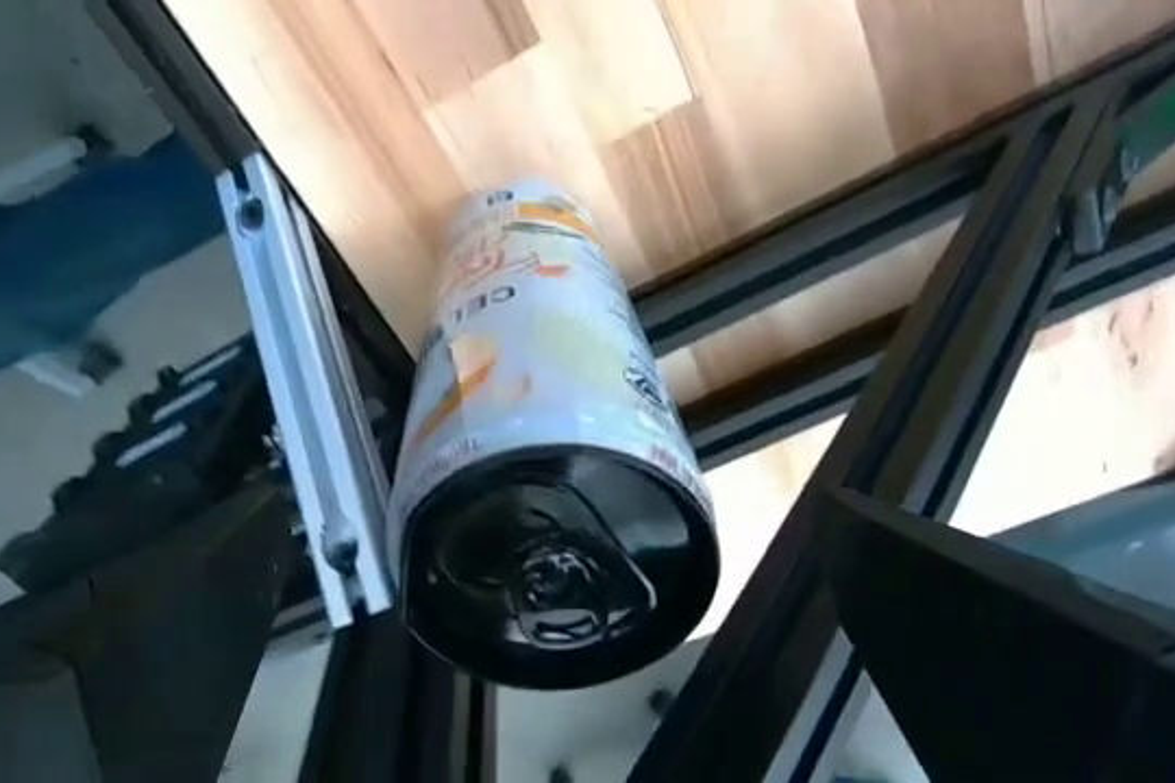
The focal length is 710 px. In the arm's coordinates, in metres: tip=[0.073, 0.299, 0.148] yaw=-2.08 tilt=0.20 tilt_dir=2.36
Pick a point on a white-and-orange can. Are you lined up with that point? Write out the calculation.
White-and-orange can: at (532, 414)
Where the gripper would land: (568, 507)
Error right in the picture ≈ -0.007 m
Error up in the picture ≈ 0.012 m
Picture right, in the arm's axes = (cos(yaw), sin(yaw)) = (cos(-2.08), sin(-2.08)) = (-0.487, -0.873)
Picture up, in the arm's axes = (-sin(yaw), cos(yaw)) = (0.873, -0.487)
Move = error right × picture right + error up × picture up = -0.007 × (-0.487, -0.873) + 0.012 × (0.873, -0.487) = (0.014, 0.000) m
Target = tip + move = (0.073, 0.299) + (0.014, 0.000) = (0.087, 0.299) m
Length of the move = √(0.014² + 0.000²) = 0.014 m
Lined up (within 0.02 m)? 0.014 < 0.02, so yes
